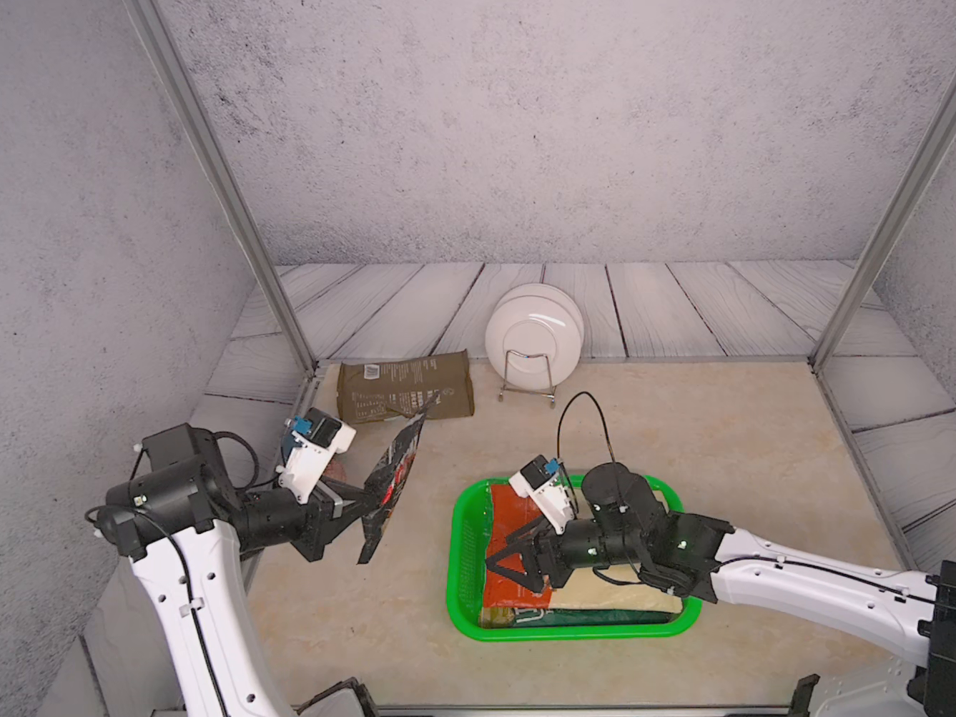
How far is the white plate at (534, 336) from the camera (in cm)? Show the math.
Edges: (485, 325), (583, 347)
Real size ≈ 20.5 cm
Size in the image = sqrt((583 - 485)^2 + (347 - 325)^2) = 100 px
Focal length ≈ 540 px
Distance from the camera = focal length * real size / size in the image = 540 * 20.5 / 100 = 110.7 cm
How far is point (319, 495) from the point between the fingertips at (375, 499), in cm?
10.3
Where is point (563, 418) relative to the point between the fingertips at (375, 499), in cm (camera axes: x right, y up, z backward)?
22.3, 9.7, 0.7
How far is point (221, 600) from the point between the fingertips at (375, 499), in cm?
25.1
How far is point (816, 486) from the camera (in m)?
1.034
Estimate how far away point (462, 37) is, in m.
0.791
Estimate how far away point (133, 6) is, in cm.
73.1
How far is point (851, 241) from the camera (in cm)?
104.5
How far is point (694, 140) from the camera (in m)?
0.901
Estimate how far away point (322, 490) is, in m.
0.563
